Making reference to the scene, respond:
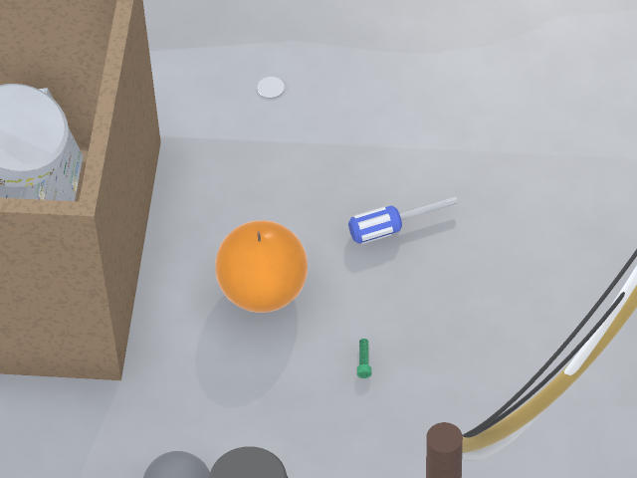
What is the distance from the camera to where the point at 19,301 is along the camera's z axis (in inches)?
77.90

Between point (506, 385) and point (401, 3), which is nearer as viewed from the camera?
point (506, 385)

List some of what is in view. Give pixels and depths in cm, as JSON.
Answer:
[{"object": "screwdriver", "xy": [387, 220], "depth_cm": 212.2}, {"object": "bolt", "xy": [363, 360], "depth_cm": 204.9}]

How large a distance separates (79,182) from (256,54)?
0.22 m

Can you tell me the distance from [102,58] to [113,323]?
24.8 cm

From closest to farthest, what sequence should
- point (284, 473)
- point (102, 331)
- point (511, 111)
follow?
1. point (284, 473)
2. point (102, 331)
3. point (511, 111)

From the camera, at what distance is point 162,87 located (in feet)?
7.40

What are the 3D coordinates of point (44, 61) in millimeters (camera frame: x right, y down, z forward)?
(-236, -153, 2120)

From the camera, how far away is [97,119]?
1.94 metres

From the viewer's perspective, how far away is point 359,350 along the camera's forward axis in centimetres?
205.9

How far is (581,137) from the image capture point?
220.2 centimetres

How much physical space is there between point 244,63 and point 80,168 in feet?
0.64

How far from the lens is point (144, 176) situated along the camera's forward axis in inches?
83.81

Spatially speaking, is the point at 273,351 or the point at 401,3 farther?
the point at 401,3

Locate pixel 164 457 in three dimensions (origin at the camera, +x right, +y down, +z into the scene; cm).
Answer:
(-12.1, 17.2, 194.5)

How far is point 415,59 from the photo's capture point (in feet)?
7.43

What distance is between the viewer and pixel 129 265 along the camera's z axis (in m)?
2.07

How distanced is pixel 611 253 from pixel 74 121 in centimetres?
48.6
